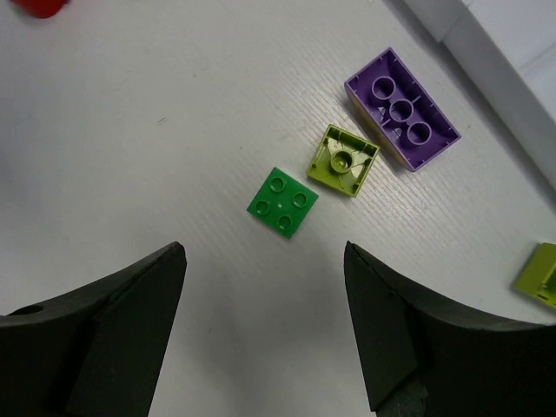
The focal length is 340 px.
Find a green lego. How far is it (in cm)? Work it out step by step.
Position in the image: (282, 201)
Opposite edges: (261, 188), (304, 217)
Apparent size = √((304 - 261)² + (217 - 188)²) = 52 px
Real size ≈ 3.1 cm
Depth = focal length · real size / apparent size = 340 · 3.1 / 52 = 20.3 cm
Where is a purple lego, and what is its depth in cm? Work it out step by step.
Position in the image: (412, 128)
Opposite edges: (364, 67), (434, 156)
Apparent size = √((434 - 364)² + (156 - 67)²) = 113 px
Real size ≈ 6.4 cm
Depth = focal length · real size / apparent size = 340 · 6.4 / 113 = 19.3 cm
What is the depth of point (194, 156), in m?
0.226
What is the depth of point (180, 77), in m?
0.225
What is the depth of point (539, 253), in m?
0.196
